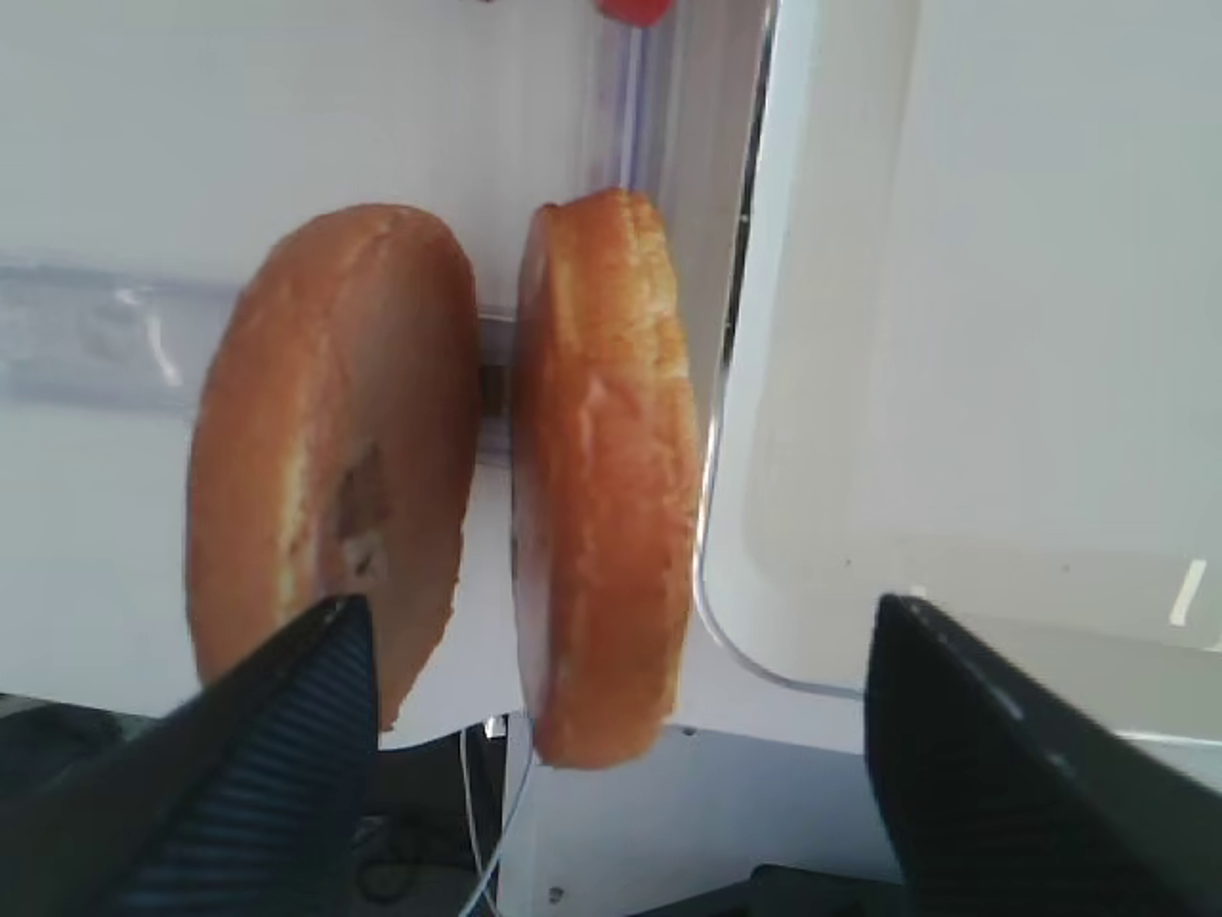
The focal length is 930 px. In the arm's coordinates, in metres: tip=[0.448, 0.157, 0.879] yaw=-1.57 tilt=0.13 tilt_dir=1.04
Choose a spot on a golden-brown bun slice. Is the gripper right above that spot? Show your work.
Golden-brown bun slice: at (604, 415)
Going straight down, the gripper lands at: (621, 632)
Offset right in the picture ≈ -0.003 m
Offset up in the picture ≈ 0.027 m
Picture right, in the arm's axes = (cos(yaw), sin(yaw)) = (cos(-1.57), sin(-1.57)) = (0.001, -1.000)
Picture up, in the arm's axes = (-sin(yaw), cos(yaw)) = (1.000, 0.001)
Move = offset right × picture right + offset up × picture up = -0.003 × (0.001, -1.000) + 0.027 × (1.000, 0.001) = (0.027, 0.003) m
Target = tip + move = (0.448, 0.157) + (0.027, 0.003) = (0.475, 0.160) m
Distance to move = √(0.027² + 0.003²) = 0.027 m
Lined up (within 0.02 m)? 0.027 ≥ 0.02, so no
